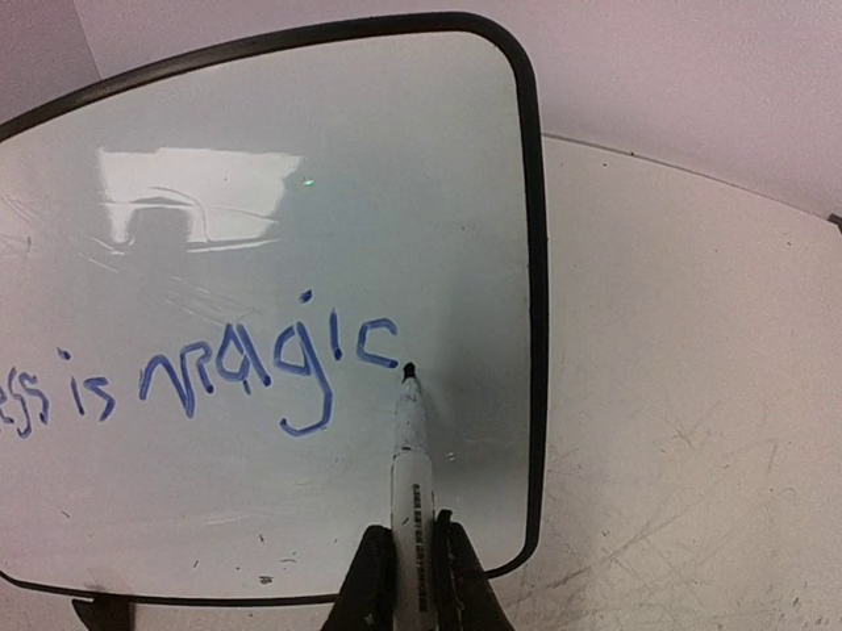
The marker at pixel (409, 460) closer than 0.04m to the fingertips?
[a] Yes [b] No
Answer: a
